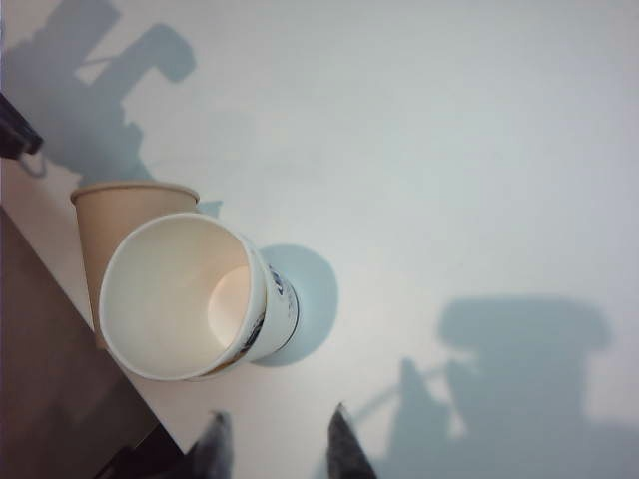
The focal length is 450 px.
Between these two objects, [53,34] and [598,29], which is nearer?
[598,29]

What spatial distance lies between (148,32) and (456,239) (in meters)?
0.30

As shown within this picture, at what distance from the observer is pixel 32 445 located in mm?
1132

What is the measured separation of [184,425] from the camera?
298 millimetres

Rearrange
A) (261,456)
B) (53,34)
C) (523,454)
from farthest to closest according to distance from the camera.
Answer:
(53,34) > (261,456) > (523,454)

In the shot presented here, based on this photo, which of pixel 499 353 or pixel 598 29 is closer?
pixel 499 353

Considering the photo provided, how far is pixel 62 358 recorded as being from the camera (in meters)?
1.18

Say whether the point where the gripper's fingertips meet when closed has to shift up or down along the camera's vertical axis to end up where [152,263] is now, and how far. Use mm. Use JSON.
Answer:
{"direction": "up", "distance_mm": 24}

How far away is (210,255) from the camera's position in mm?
268

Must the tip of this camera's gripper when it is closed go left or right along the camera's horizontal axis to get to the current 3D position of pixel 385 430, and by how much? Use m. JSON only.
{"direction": "right", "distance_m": 0.045}

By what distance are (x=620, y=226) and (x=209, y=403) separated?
0.27 m

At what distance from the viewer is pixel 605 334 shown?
0.825 feet

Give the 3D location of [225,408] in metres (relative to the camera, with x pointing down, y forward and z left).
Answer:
(0.110, 0.294, 0.065)

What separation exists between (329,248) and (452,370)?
4.17 inches

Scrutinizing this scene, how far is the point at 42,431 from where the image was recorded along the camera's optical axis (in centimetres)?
113.6

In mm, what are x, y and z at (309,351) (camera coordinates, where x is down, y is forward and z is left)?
(72, 289, 10)

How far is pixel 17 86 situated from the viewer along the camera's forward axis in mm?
401

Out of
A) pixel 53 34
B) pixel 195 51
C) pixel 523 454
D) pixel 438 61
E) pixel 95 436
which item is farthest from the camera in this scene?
pixel 95 436

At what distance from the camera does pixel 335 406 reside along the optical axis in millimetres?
278

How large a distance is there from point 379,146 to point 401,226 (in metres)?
0.06

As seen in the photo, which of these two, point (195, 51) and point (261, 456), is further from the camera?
point (195, 51)

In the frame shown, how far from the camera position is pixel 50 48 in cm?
40.1

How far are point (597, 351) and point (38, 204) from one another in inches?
16.06

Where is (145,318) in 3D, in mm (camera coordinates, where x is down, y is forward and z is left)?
(40, 225, 89)

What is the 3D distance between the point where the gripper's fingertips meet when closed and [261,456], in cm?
21.2

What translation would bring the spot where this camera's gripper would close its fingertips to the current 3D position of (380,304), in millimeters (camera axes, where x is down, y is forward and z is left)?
(5, 189, -44)

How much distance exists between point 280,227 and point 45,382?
1163 mm
